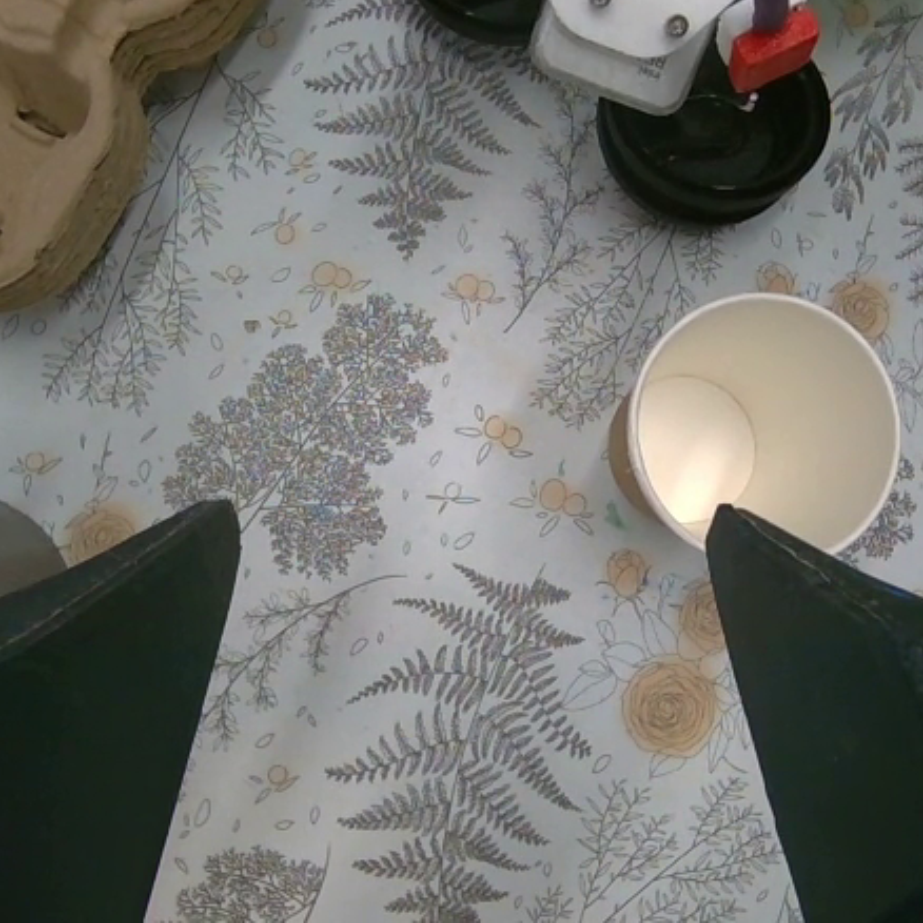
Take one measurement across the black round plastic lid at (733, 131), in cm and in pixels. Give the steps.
Physical size ≈ 9.0 cm
Edge pixels: (622, 185), (825, 87)
Apparent size = √((825 − 622)² + (185 − 87)²) = 225 px
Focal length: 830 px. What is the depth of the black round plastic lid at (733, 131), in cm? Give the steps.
Distance = focal length × physical size / apparent size = 830 × 9.0 / 225 = 33.2 cm
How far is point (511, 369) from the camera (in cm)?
34.8
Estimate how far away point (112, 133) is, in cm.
27.7
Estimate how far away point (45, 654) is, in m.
0.09
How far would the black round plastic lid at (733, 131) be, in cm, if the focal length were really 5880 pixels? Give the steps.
Distance = focal length × physical size / apparent size = 5880 × 9.0 / 225 = 235.2 cm
